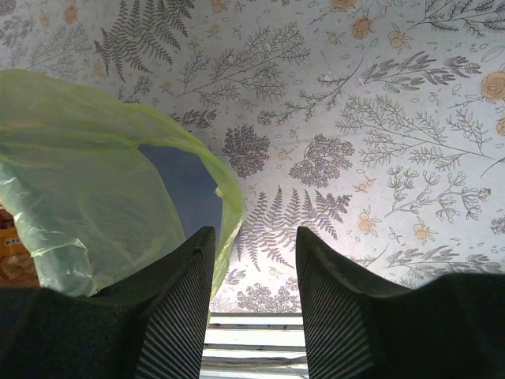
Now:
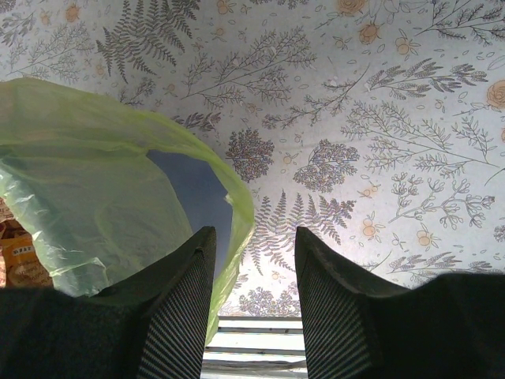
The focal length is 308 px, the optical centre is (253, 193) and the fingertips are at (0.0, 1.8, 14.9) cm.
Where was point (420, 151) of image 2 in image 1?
[415, 145]
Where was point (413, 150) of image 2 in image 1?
[407, 143]
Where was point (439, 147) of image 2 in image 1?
[434, 140]
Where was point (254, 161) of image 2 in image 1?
[250, 157]
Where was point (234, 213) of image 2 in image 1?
[224, 205]
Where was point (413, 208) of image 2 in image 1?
[409, 202]
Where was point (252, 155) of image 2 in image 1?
[248, 152]
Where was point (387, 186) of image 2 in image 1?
[382, 180]
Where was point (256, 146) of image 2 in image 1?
[251, 142]
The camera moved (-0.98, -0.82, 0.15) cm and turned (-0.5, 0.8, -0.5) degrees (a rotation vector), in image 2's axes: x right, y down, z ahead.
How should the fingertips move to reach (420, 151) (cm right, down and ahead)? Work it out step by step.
Same point in image 1: (415, 145)
Lens distortion: small
Corrected for the turn = (415, 145) rotated by (0.5, -0.8, 0.5) degrees = (410, 144)
Shift in x = 410 − 420 = -10 px
Pixels from centre = 410 − 253 = 157 px
Depth = (focal length × move right − pixels from centre × move ahead) ÷ shift = (308 × (-0.98) − 157 × 0.15) ÷ (-10) = (-301.84 − 23.55) ÷ (-10) = -325.39 ÷ (-10) = 32.5 cm
Right of the camera ≈ 17.8 cm
Down from the camera ≈ -4.5 cm
From the fingertips = (right, down, depth) − fingertips = (17.8, -4.5, 32.5) − (0.0, 1.8, 14.9) = (17.8, -6.3, 17.6) cm
Would closing now pinch that exact spot? no
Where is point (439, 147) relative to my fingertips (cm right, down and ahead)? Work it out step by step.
Same point in image 1: (434, 140)
Lens distortion: small
Corrected for the turn = (434, 140) rotated by (0.5, -0.8, 0.5) degrees = (429, 139)
Shift in x = 429 − 439 = -10 px
Pixels from centre = 429 − 253 = 176 px
Depth = (focal length × move right − pixels from centre × move ahead) ÷ shift = (308 × (-0.98) − 176 × 0.15) ÷ (-10) = (-301.84 − 26.4) ÷ (-10) = -328.24 ÷ (-10) = 32.8 cm
Right of the camera ≈ 20.1 cm
Down from the camera ≈ -5.0 cm
From the fingertips = (right, down, depth) − fingertips = (20.1, -5.0, 32.8) − (0.0, 1.8, 14.9) = (20.1, -6.8, 17.9) cm
Would closing now pinch that exact spot? no
